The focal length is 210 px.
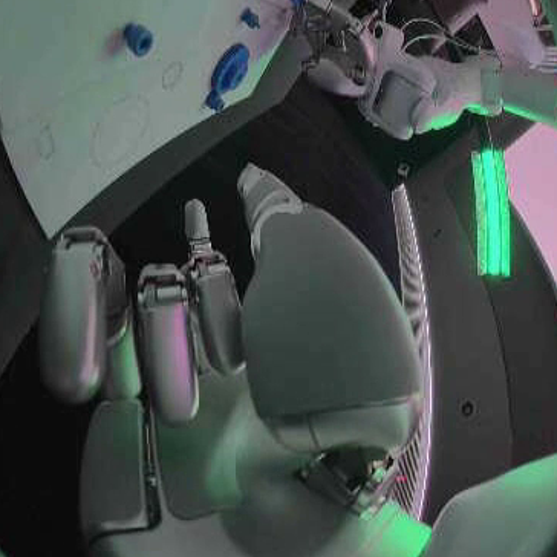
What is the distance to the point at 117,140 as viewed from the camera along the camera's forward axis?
12.5 cm

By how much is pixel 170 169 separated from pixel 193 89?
0.481 ft

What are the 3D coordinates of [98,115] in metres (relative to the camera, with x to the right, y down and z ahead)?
(-0.124, -0.088, 0.089)

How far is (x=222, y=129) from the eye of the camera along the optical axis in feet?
1.248

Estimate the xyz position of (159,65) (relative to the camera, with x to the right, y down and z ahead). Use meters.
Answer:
(-0.091, -0.133, 0.108)

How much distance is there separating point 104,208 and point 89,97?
0.470ft

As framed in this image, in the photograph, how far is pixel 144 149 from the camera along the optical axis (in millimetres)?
174

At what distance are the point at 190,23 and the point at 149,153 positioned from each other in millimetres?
131

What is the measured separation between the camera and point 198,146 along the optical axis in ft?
1.076

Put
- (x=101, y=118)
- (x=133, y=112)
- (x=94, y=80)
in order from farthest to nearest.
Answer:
(x=133, y=112), (x=101, y=118), (x=94, y=80)

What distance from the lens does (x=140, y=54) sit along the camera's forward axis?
65 mm

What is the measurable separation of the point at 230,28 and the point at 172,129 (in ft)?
0.381

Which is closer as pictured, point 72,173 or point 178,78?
point 72,173

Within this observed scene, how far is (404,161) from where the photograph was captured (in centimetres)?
213.3

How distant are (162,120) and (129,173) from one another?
0.068 meters

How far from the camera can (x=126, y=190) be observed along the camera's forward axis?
20.5 cm

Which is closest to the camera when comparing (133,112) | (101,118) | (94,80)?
(94,80)

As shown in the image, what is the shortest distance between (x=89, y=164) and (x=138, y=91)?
0.064 metres

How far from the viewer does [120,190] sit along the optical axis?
19.1cm

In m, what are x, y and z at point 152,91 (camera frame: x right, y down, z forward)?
(-0.105, -0.126, 0.123)

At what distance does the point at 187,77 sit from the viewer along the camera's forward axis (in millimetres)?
150

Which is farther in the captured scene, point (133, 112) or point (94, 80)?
point (133, 112)

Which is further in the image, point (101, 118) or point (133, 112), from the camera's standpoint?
point (133, 112)
